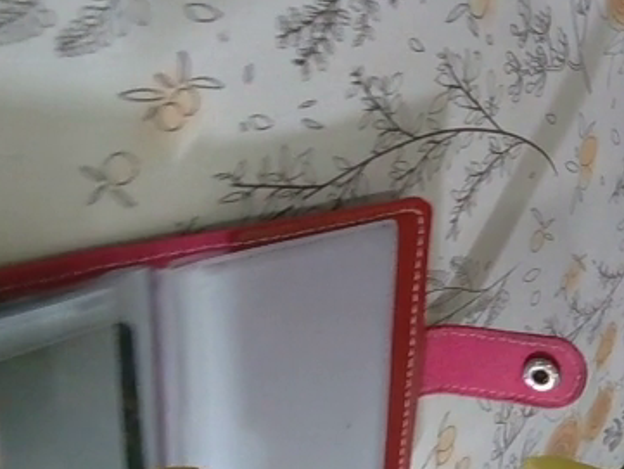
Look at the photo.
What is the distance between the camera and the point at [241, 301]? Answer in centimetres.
13.0 cm, roughly.

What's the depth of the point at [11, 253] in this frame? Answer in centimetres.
Somewhere near 10.5 cm.

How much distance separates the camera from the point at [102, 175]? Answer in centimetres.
Its depth is about 11.3 cm.

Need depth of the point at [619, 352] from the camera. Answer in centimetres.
32.1 cm, roughly.

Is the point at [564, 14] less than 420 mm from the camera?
yes

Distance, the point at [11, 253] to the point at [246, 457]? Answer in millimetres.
64 mm or so.

